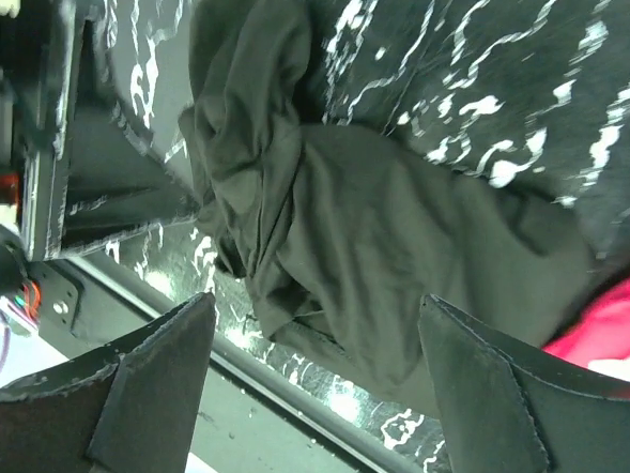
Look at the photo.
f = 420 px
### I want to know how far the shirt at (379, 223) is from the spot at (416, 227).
approx. 1.0 in

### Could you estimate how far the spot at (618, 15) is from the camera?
approx. 9.8 in

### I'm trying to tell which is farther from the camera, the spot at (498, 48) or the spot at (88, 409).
the spot at (498, 48)

